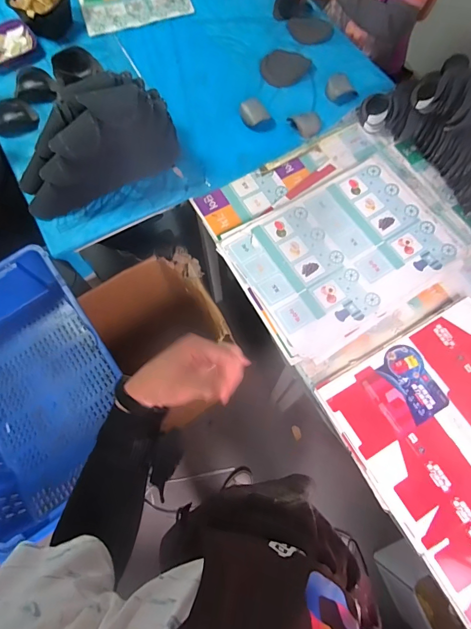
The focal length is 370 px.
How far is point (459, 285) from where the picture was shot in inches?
39.48

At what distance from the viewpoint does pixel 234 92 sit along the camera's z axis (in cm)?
125.2

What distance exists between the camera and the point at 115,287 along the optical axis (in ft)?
4.01

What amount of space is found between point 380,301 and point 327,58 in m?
0.91

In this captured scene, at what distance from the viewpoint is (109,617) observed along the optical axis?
0.26 metres

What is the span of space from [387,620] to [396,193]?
1.64m

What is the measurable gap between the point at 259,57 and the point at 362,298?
0.98 meters

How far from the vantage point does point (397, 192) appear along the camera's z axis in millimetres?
1104

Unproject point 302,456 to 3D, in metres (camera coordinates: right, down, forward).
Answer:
(0.306, 0.649, 1.657)

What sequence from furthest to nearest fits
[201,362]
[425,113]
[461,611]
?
1. [425,113]
2. [461,611]
3. [201,362]

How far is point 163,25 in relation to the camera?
141.7 centimetres

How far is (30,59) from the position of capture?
1.34 meters

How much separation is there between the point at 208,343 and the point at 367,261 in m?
0.74

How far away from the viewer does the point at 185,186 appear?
1.11 m

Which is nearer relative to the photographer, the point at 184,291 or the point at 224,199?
the point at 224,199

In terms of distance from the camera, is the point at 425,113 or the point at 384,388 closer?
the point at 384,388

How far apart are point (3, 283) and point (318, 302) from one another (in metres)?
0.90

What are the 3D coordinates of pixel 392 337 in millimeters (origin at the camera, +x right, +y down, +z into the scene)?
(404, 59, 946)

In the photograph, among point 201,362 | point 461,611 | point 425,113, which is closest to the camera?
point 201,362

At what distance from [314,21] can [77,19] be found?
2.996 feet

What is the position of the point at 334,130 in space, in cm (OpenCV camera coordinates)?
(31.8, -59.2, 119.7)

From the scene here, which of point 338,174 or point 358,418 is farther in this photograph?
point 338,174

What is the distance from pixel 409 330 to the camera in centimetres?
95.3
